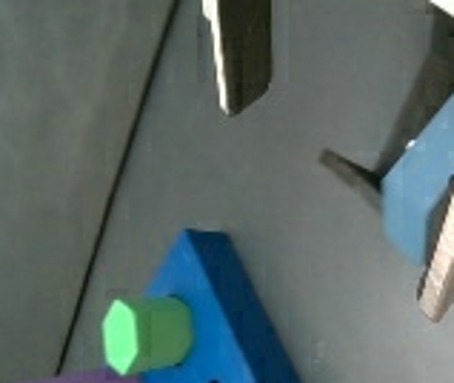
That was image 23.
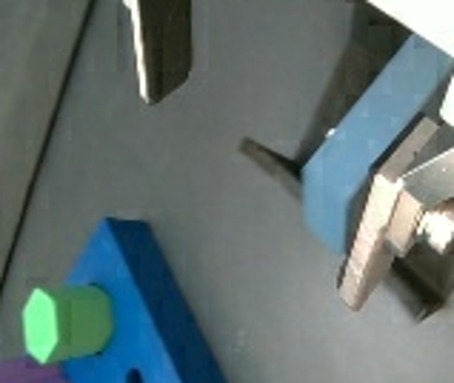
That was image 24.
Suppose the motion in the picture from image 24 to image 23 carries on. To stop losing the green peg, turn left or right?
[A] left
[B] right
[B]
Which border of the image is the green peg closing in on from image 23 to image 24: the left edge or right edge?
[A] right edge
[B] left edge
[B]
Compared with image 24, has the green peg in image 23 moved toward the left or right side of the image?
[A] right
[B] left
[A]
